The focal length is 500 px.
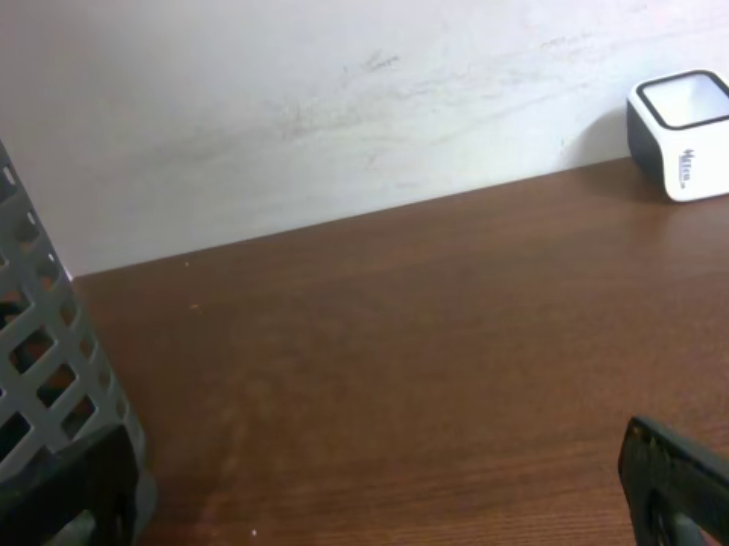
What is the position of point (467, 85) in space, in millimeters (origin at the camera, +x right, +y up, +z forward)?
(114, 209, 544)

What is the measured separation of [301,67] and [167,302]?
0.31 metres

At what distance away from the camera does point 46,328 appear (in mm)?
246

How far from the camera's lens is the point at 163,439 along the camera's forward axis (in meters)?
0.37

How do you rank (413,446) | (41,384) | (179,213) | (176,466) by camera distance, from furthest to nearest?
(179,213), (176,466), (413,446), (41,384)

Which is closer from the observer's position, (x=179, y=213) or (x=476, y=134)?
(x=476, y=134)

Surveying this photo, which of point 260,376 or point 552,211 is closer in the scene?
point 260,376

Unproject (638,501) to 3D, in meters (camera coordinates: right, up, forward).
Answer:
(0.050, -0.042, 0.087)

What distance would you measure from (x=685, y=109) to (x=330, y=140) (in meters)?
0.37

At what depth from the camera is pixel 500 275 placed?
0.43 meters

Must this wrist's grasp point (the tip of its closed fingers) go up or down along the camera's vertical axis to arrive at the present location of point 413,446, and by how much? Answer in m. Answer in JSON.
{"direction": "down", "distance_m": 0.073}

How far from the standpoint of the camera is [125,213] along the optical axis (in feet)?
2.22

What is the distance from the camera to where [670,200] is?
45.8 centimetres

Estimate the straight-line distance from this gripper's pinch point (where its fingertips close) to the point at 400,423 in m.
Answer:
0.24

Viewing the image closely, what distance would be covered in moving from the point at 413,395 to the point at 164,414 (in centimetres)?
20.4

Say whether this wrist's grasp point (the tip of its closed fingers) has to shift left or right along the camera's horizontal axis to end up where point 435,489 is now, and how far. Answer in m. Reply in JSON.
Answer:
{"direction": "right", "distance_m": 0.037}

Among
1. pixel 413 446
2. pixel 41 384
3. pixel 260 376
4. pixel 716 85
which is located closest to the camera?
pixel 41 384

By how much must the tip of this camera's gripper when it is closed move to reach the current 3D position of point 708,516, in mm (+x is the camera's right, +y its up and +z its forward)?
(48, -1, -26)

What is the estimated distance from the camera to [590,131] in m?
0.55

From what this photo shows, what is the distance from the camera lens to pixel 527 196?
1.805ft

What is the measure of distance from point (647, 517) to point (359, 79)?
1.772 ft

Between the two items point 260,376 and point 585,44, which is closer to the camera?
point 260,376

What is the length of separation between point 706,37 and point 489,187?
0.27 m

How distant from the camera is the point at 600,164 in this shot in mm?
567

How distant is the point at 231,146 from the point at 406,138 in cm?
21.4

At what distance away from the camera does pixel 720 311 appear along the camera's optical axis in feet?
1.06

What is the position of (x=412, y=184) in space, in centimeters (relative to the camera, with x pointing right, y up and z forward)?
(6.0, 11.0, 61.0)
